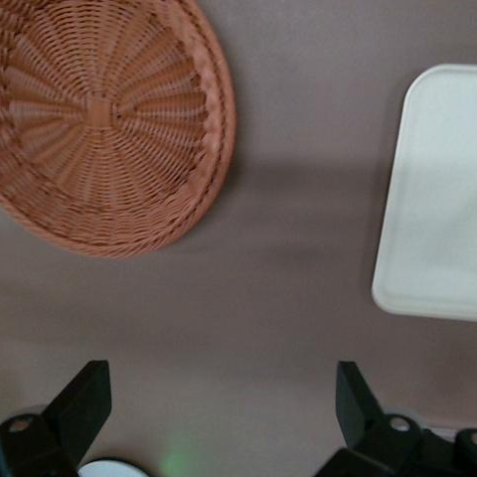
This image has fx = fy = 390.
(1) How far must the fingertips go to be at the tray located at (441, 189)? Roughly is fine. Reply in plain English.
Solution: Approximately 336 mm.
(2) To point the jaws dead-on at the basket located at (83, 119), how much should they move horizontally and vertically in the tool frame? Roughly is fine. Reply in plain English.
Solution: Go 168 mm left and 141 mm up.
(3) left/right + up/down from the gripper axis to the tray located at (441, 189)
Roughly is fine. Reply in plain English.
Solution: It's 210 mm right and 68 mm up in the gripper's frame.
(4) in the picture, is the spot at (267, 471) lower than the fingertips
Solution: Yes.
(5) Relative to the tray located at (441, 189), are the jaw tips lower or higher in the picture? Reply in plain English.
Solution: The jaw tips are lower in the picture.
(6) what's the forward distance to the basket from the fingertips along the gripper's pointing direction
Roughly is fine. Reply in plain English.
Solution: I'd say 272 mm.
